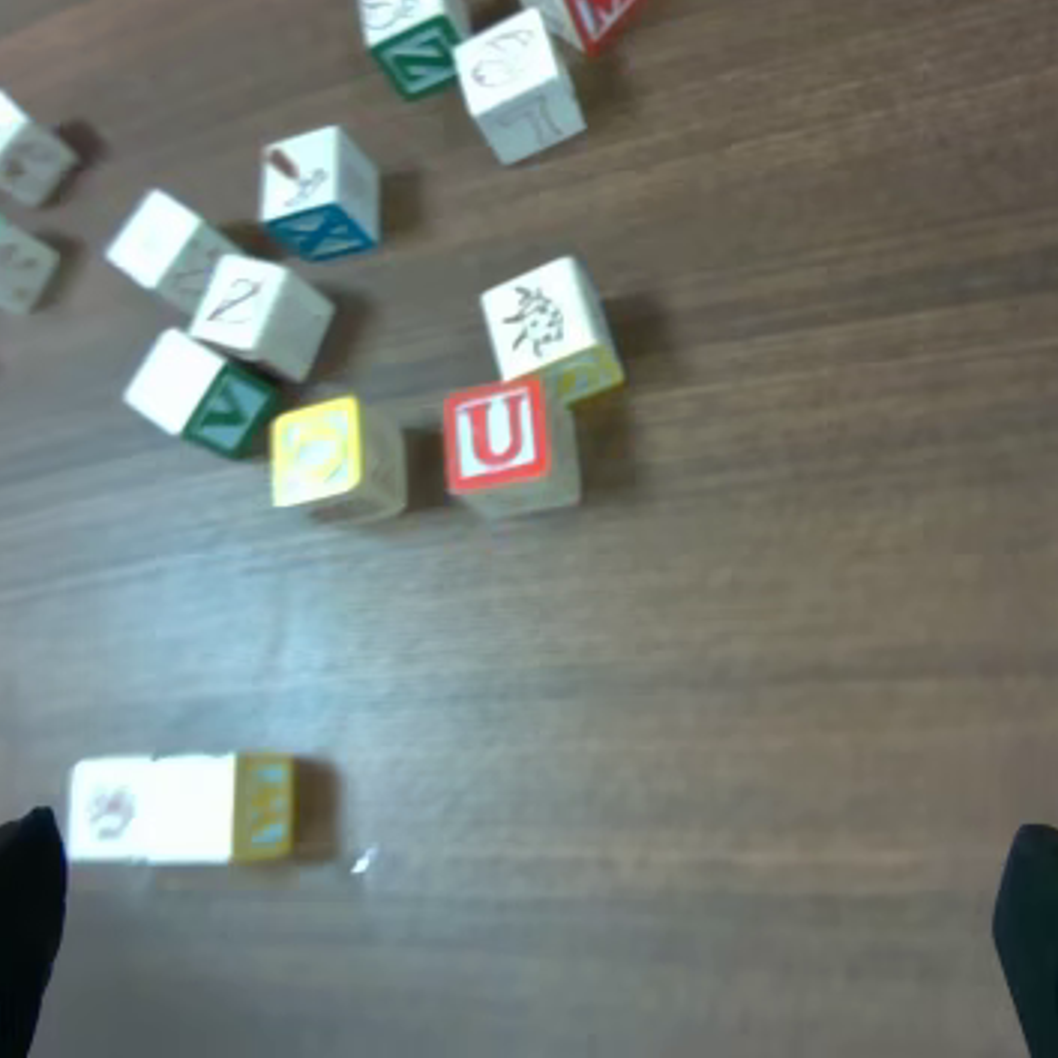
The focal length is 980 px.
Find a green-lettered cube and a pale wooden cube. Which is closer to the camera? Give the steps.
Green-lettered cube: pixel (202, 397), depth ≈ 31.7 cm
Pale wooden cube: pixel (10, 148), depth ≈ 39.3 cm
Compare the depths: 31.7 < 39.3
Answer: green-lettered cube
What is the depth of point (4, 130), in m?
0.392
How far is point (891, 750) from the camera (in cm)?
24.4
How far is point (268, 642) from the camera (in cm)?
31.9
